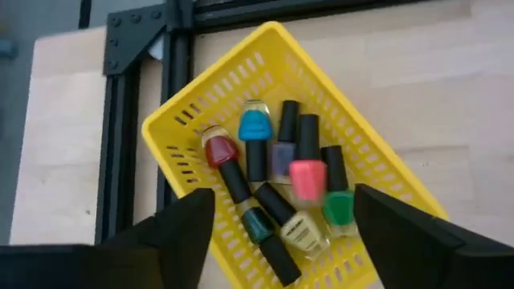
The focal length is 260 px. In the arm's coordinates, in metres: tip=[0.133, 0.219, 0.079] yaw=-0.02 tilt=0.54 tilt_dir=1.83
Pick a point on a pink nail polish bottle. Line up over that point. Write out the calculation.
Pink nail polish bottle: pixel (307, 178)
Spot straight below the gripper: (291, 192)
Error right in the picture ~ 0.011 m
Error up in the picture ~ 0.009 m
Picture right, in the arm's axes = (cos(yaw), sin(yaw)) = (cos(-0.02), sin(-0.02)) = (1.000, -0.020)
Picture up, in the arm's axes = (-sin(yaw), cos(yaw)) = (0.020, 1.000)
Move = error right * picture right + error up * picture up = 0.011 * (1.000, -0.020) + 0.009 * (0.020, 1.000) = (0.011, 0.009) m
New position = tip + move = (0.133, 0.219) + (0.011, 0.009) = (0.144, 0.228) m
Distance to move = sqrt(0.011**2 + 0.009**2) = 0.014 m
Lined up before the move (within 0.02 m)? 0.014 < 0.02, so yes
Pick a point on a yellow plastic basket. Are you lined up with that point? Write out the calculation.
Yellow plastic basket: pixel (193, 120)
Spot straight below the gripper: (291, 192)
Error right in the picture ~ -0.069 m
Error up in the picture ~ 0.052 m
Picture right, in the arm's axes = (cos(yaw), sin(yaw)) = (cos(-0.02), sin(-0.02)) = (1.000, -0.020)
Picture up, in the arm's axes = (-sin(yaw), cos(yaw)) = (0.020, 1.000)
Move = error right * picture right + error up * picture up = -0.069 * (1.000, -0.020) + 0.052 * (0.020, 1.000) = (-0.068, 0.053) m
New position = tip + move = (0.133, 0.219) + (-0.068, 0.053) = (0.065, 0.272) m
Distance to move = sqrt((-0.068)**2 + 0.053**2) = 0.086 m
Lined up (within 0.02 m)? 0.086 >= 0.02, so no
